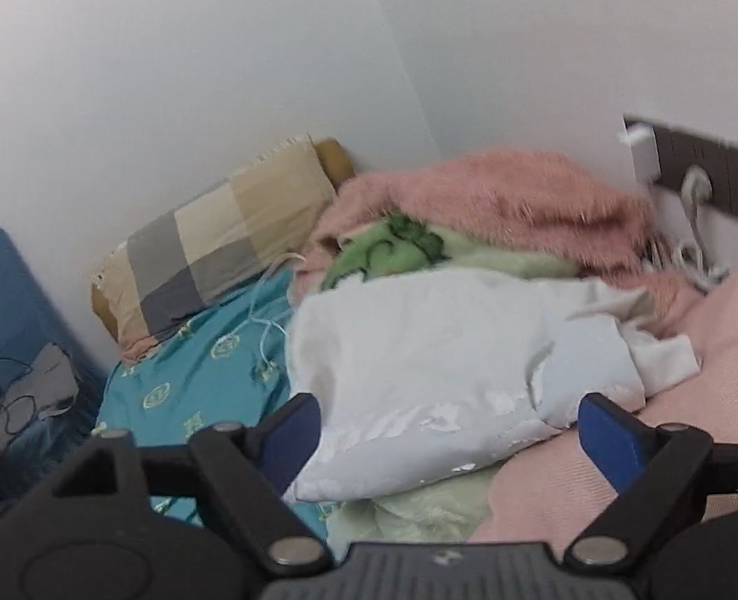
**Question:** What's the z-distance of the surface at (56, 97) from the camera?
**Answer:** 1.22m.

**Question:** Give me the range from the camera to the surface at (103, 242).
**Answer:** 1.41m.

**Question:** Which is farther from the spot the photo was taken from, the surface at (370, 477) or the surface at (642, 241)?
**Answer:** The surface at (642, 241).

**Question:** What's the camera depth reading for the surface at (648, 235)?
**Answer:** 0.52m.

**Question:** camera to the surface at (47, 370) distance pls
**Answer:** 1.35m.

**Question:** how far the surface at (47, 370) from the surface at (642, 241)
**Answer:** 1.56m.

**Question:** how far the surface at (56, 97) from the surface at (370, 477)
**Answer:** 1.44m.

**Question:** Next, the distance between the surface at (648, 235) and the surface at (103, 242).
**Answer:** 1.43m.

